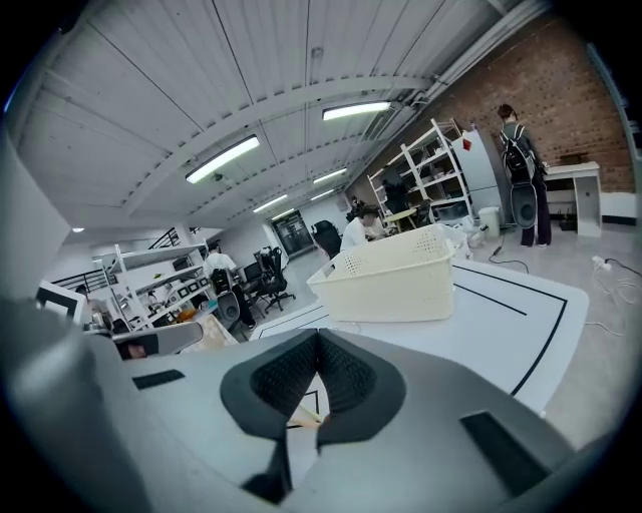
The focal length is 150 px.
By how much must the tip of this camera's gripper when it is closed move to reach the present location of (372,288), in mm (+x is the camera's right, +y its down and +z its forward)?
(127, 22, 214)

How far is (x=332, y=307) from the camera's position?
427mm

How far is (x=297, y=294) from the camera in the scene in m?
3.28

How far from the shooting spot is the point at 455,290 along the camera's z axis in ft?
1.02

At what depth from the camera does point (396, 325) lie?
0.32 meters

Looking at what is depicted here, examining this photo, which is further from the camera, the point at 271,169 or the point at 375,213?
the point at 271,169

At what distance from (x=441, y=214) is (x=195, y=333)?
12.805 feet

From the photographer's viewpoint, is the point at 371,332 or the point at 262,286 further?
the point at 262,286

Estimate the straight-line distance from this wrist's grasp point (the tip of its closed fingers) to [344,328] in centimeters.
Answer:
34.2

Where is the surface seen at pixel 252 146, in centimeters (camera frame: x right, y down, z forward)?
(-96.4, -158.0, 186.7)

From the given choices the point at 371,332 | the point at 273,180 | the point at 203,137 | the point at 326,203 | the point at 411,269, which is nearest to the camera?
the point at 411,269

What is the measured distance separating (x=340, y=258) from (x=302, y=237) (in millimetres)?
5310

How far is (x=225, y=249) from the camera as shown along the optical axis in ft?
18.31

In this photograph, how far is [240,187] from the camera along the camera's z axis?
11.970 ft

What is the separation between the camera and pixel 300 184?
5.31m

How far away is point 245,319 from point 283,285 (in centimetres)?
97.5

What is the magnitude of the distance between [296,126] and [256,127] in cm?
80.1

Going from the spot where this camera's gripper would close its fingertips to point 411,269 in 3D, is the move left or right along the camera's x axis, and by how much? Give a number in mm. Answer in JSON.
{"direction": "right", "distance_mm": 181}

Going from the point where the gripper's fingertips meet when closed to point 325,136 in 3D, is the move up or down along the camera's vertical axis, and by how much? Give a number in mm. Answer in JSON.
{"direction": "up", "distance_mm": 2844}

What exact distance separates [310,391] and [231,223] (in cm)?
625.2

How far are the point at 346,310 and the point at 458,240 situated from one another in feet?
5.44

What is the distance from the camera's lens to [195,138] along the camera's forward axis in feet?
4.75

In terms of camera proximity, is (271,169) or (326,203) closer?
(271,169)

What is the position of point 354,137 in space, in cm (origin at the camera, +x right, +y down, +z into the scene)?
(98.9, -315.4, 348.0)

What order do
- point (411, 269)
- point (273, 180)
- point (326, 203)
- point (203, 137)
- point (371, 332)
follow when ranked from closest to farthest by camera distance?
point (411, 269) → point (371, 332) → point (203, 137) → point (273, 180) → point (326, 203)

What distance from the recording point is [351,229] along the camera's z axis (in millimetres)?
2019

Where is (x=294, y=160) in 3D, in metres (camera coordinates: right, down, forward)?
(-0.615, -2.441, 3.598)
